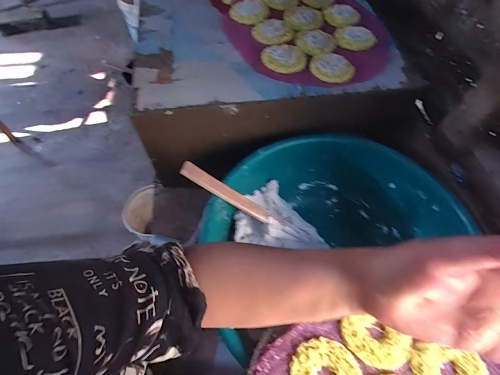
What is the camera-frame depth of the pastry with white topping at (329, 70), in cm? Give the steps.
Edge pixels: (310, 60), (353, 76)
Actual span across the line of sight ≈ 8.6 cm
Apparent span = √((353 - 310)² + (76 - 60)²) = 46 px
Focal length ≈ 290 px
Distance from the camera = focal length · actual span / apparent span = 290 · 8.6 / 46 = 54.2 cm
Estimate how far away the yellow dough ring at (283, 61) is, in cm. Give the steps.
Edge pixels: (260, 59), (307, 59)
Actual span across the line of sight ≈ 8.8 cm
Apparent span = 307 - 260 = 47 px
Distance from the camera = focal length · actual span / apparent span = 290 · 8.8 / 47 = 54.3 cm
